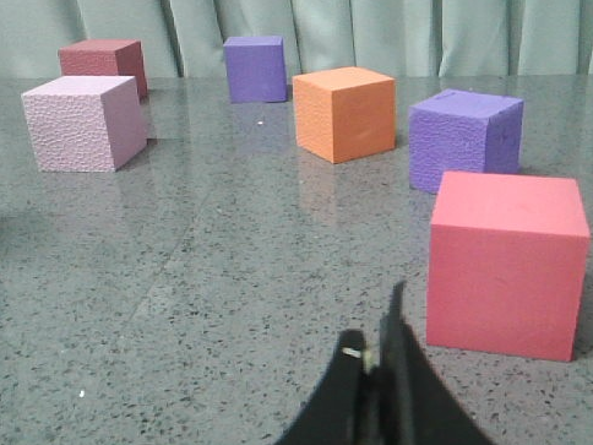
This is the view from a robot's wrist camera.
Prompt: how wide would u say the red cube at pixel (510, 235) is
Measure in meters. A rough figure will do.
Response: 0.06 meters

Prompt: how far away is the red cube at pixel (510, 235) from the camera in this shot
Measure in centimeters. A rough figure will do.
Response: 24 centimeters

